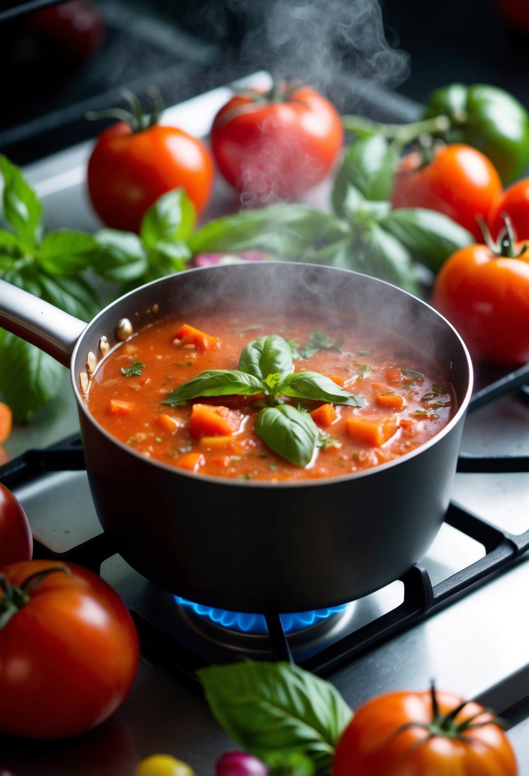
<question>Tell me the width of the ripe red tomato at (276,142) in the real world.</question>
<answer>about 8.3 centimetres</answer>
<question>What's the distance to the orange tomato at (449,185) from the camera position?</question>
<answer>about 91.8 centimetres</answer>
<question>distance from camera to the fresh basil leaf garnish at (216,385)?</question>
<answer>about 68.4 centimetres</answer>
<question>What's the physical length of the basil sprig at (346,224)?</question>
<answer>about 15.7 centimetres</answer>
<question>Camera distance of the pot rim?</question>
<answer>about 60.5 centimetres</answer>
